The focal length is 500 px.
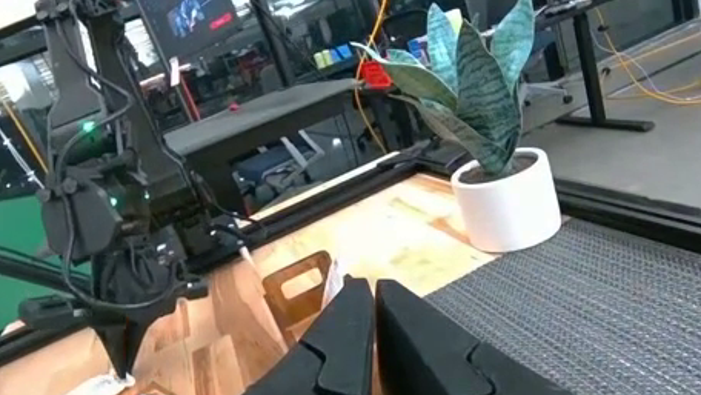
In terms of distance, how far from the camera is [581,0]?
8.982 feet

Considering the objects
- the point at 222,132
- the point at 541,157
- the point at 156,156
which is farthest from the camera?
the point at 222,132

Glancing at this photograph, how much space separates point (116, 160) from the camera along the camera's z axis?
0.452 metres

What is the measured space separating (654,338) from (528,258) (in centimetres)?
15.0

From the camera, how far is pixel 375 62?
46.6cm

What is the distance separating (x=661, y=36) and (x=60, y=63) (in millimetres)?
5266

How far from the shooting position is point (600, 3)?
274.9cm

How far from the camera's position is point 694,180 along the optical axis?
2229 mm

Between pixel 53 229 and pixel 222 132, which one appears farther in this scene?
pixel 222 132

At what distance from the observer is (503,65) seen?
18.01 inches

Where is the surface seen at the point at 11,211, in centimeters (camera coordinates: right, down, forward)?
(-196.9, 8.0, 279.7)

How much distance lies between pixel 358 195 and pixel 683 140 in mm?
2534

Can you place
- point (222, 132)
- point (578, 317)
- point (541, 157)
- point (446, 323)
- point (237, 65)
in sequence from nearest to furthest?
point (446, 323)
point (578, 317)
point (541, 157)
point (222, 132)
point (237, 65)

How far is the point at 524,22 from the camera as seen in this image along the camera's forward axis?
1.544ft

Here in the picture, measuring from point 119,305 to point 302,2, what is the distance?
3455 mm

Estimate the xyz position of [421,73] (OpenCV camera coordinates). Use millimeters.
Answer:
(63, -110, 448)

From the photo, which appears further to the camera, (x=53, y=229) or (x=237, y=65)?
(x=237, y=65)

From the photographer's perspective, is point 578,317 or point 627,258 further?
point 627,258

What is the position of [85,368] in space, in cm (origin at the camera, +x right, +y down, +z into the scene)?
(-31.5, 20.3, 57.1)

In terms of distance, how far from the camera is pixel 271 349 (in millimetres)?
472

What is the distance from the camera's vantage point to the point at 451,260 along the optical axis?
1.694 feet

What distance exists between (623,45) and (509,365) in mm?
5266

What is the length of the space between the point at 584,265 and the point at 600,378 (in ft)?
0.448
